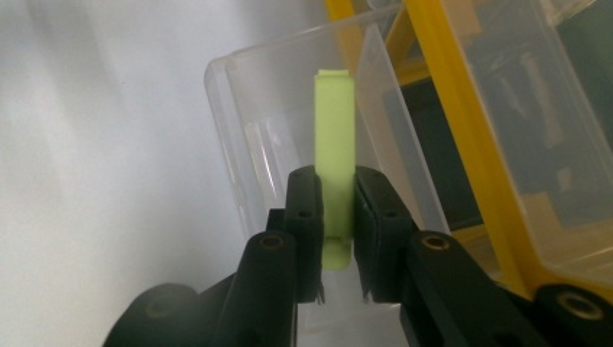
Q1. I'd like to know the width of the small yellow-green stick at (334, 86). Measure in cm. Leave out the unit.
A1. 1.1

